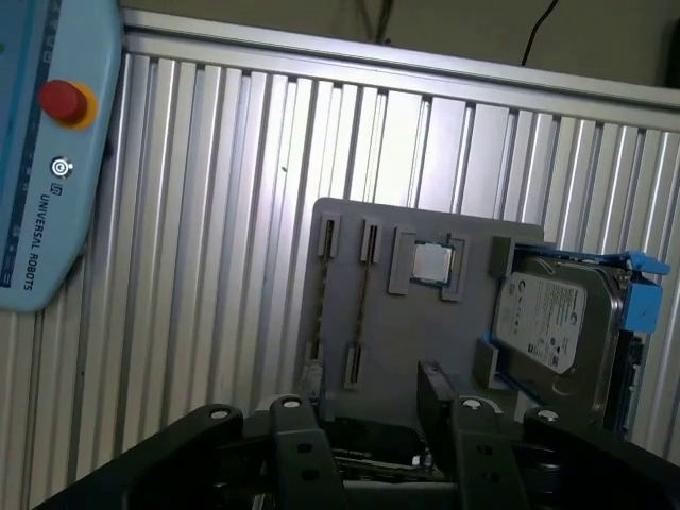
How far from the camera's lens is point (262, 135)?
36.7 cm

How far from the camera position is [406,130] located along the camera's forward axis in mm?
369

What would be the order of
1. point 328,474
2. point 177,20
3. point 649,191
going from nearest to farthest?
point 328,474 → point 177,20 → point 649,191

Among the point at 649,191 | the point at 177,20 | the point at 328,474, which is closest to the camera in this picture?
the point at 328,474

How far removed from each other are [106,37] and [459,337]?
1.256 feet

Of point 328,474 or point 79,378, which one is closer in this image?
point 328,474

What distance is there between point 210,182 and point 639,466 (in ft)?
1.16

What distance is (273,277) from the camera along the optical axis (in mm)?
378

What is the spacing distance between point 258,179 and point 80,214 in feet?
0.48

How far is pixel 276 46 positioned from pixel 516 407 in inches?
15.41

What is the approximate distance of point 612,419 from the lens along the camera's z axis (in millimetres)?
231

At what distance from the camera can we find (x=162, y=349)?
0.38 m

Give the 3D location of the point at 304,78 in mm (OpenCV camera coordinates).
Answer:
(-32, -158, 364)

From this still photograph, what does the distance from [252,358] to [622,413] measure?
0.924ft

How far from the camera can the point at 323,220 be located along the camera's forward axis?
13.57 inches

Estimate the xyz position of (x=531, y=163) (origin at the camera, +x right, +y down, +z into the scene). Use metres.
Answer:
(0.171, -0.087, 0.374)

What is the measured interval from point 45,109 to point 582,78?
44.1 cm

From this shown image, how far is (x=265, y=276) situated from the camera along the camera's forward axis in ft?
1.24

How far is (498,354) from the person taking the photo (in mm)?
353

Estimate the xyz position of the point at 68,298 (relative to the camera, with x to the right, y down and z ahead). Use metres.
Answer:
(-0.245, 0.034, 0.375)

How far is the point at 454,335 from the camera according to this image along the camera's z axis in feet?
1.23

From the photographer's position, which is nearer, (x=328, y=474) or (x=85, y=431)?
(x=328, y=474)

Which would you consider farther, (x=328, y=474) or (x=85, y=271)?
(x=85, y=271)
